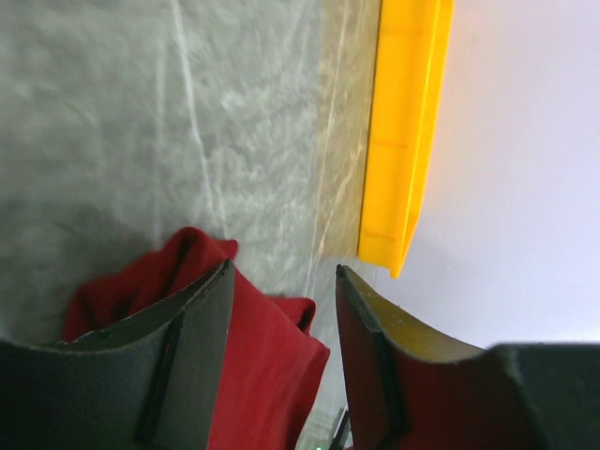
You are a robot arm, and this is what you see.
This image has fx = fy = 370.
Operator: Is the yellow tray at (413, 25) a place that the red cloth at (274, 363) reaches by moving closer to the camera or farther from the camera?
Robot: farther
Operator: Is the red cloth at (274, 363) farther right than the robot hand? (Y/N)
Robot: N
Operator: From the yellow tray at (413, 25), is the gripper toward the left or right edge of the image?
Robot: left
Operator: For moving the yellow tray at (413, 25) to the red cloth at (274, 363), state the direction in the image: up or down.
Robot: down
